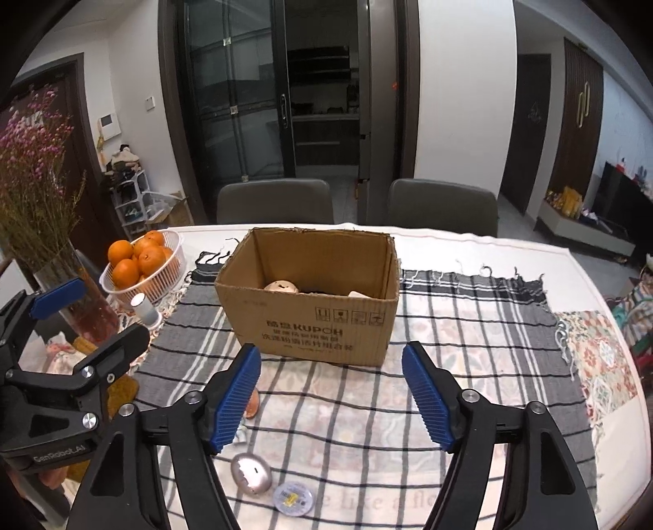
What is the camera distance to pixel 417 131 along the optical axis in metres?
1.13

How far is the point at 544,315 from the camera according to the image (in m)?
0.40

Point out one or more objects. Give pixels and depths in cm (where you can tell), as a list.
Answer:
- open cardboard box (314,310): 28.9 cm
- small round tin (294,497)
- small white cylinder (145,310): 40.6 cm

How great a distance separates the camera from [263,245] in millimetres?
416

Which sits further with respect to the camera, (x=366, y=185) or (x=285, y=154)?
(x=366, y=185)

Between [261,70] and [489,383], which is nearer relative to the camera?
[489,383]

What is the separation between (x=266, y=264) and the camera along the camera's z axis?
443mm

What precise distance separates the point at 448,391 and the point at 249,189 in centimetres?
75.3

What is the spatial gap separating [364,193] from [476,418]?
1788 millimetres

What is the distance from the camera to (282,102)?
3.853ft

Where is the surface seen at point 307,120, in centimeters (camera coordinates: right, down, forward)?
(-29.7, -204.6, 274.1)

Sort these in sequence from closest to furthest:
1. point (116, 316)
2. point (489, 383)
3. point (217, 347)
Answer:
point (489, 383), point (217, 347), point (116, 316)

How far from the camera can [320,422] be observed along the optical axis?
30.9cm

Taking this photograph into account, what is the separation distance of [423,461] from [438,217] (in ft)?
2.10

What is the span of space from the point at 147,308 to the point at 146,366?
119 millimetres

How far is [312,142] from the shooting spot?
2.97m

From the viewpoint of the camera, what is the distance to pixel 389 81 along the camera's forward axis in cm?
112.8

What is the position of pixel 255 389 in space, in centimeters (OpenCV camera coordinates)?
(-11.0, 16.1, 33.7)
